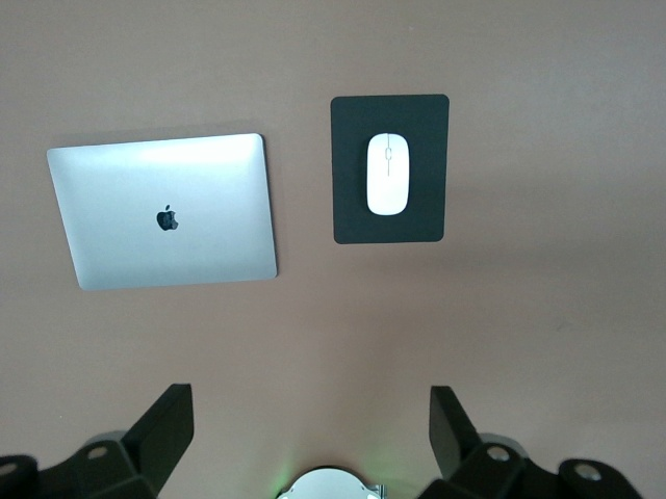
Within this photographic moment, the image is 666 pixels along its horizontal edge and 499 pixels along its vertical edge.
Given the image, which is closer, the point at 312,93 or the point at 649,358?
the point at 312,93

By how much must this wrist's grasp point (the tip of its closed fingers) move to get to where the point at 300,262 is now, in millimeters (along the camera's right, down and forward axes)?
(-45, -49, 451)

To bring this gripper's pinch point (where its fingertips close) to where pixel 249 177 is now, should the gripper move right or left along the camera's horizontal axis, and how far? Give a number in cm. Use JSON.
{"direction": "left", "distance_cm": 11.3}

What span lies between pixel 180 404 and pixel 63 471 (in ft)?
0.131

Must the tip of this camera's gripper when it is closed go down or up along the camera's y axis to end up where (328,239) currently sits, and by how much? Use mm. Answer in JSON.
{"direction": "up", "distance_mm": 84}

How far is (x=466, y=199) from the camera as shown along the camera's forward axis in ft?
1.947

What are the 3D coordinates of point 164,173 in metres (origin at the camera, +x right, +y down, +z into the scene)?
(-0.243, -0.115, 0.571)

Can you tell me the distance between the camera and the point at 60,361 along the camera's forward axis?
0.654m

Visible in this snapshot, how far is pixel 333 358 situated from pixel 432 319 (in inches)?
6.75

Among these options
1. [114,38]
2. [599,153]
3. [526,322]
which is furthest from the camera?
[526,322]

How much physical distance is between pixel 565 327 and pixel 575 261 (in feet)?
0.369

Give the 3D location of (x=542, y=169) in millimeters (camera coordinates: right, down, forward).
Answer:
(300, -122, 584)

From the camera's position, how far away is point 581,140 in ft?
1.880

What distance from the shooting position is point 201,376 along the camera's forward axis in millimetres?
665

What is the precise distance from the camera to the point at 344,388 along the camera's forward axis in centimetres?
67.5

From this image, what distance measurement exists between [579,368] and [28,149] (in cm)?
91.5

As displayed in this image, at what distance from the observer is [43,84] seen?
21.43 inches

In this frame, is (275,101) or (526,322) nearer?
(275,101)

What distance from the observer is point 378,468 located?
0.719 m

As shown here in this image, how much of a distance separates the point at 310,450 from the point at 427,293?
34.9 cm

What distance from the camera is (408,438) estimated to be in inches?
27.68

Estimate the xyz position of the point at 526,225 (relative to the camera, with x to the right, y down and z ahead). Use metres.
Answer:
(0.286, -0.044, 0.604)

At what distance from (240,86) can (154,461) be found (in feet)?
1.717

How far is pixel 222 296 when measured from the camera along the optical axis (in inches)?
24.73

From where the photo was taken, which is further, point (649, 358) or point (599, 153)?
point (649, 358)

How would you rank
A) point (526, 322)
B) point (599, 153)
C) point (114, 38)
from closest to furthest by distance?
1. point (114, 38)
2. point (599, 153)
3. point (526, 322)

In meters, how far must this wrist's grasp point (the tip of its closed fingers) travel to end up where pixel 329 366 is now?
0.514
